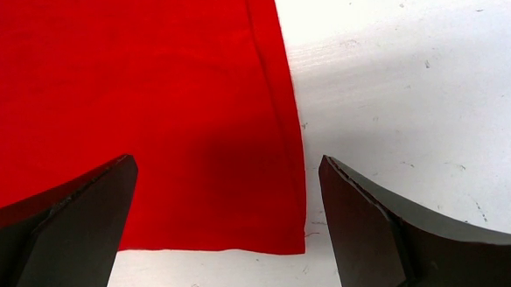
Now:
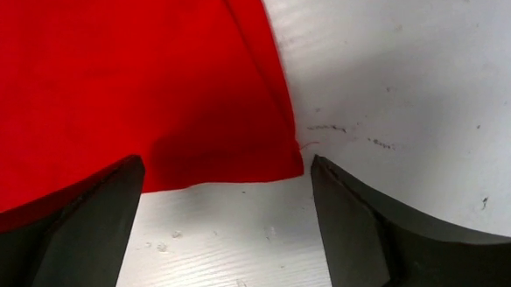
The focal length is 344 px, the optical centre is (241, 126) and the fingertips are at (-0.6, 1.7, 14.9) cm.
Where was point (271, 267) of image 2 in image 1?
out of view
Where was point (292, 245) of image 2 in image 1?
out of view
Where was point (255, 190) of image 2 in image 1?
[261, 261]
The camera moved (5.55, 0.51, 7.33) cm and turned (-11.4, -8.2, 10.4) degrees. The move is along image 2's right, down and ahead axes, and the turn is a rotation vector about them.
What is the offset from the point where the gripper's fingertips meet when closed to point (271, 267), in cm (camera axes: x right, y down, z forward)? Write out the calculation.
Same point in image 1: out of view, so can't triangulate
Depth by eye ≈ 18.7 cm
Right of the camera = (x - centre x) * depth / focal length = (271 - 241) * 18.7 / 344 = 1.6 cm
Down from the camera = (y - centre y) * depth / focal length = (267 - 126) * 18.7 / 344 = 7.7 cm
Offset = (right, down, depth) - fingertips = (1.6, 7.7, 18.7) - (-0.6, 1.7, 14.9) = (2.2, 6.0, 3.8) cm
Would closing now pinch that exact spot? no
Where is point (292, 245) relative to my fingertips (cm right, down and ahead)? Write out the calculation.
Same point in image 1: out of view, so can't triangulate
Depth by eye ≈ 17.7 cm
Right of the camera = (x - centre x) * depth / focal length = (292 - 241) * 17.7 / 344 = 2.6 cm
Down from the camera = (y - centre y) * depth / focal length = (245 - 126) * 17.7 / 344 = 6.1 cm
Offset = (right, down, depth) - fingertips = (2.6, 6.1, 17.7) - (-0.6, 1.7, 14.9) = (3.2, 4.4, 2.8) cm
Would closing now pinch that exact spot? no
